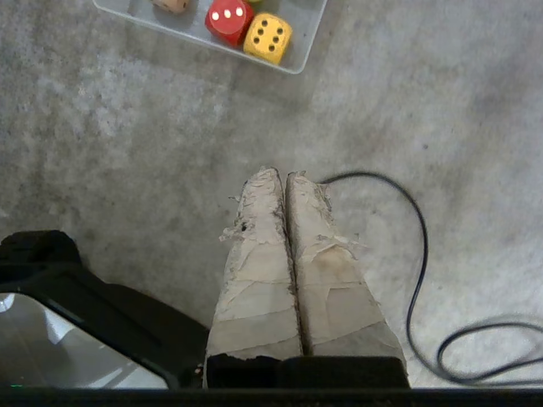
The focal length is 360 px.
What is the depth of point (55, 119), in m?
0.52
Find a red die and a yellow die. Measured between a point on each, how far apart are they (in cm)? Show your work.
Red die: pixel (228, 18), depth: about 43.4 cm
Yellow die: pixel (268, 31), depth: about 43.6 cm
Offset across the image: about 5.1 cm
Depth offset = 43.6 - 43.4 = 0.2 cm
Total distance = sqrt(offset across the image^2 + depth offset^2) = sqrt(5.1^2 + 0.2^2) = 5.1 cm
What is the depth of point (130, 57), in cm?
49.8
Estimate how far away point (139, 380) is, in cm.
33.0
